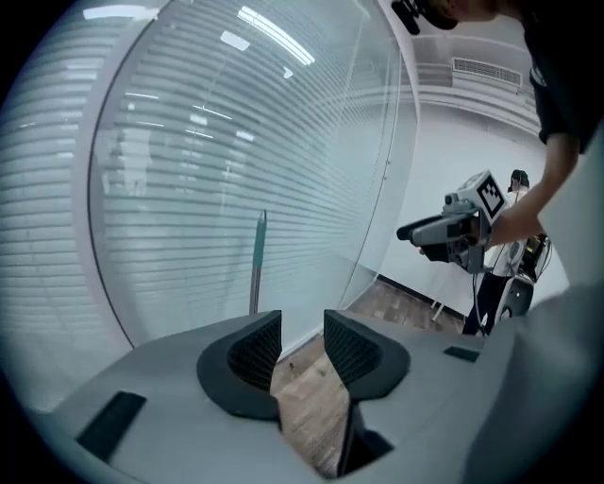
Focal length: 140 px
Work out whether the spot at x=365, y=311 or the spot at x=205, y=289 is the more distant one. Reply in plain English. Comparing how far the spot at x=365, y=311 and the spot at x=205, y=289 are from the camera, the farther is the spot at x=365, y=311.
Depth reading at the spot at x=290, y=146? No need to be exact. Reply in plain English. The image puts the spot at x=290, y=146 at a depth of 0.31m.
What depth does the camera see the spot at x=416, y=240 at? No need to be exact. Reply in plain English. Measured from the camera, the spot at x=416, y=240 is 0.18m away.
